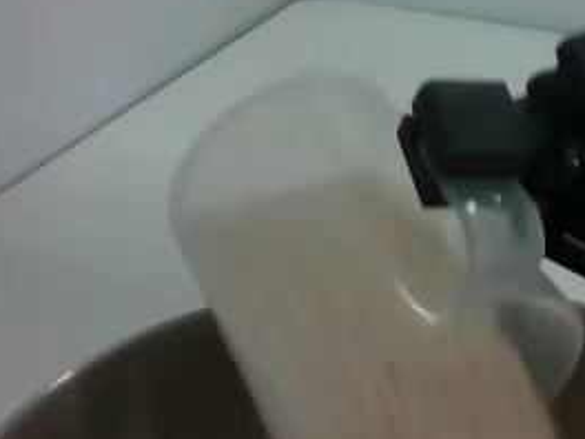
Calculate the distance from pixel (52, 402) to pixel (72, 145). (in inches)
That's roughly 14.2 inches.

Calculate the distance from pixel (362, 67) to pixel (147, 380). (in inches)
That's roughly 17.6 inches.

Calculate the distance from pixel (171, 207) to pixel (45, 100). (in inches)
That's roughly 4.5 inches.

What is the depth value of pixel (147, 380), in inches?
It's 13.9 inches away.

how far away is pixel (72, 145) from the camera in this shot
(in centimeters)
Roughly 67.6 centimeters from the viewpoint.

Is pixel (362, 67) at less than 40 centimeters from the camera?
no

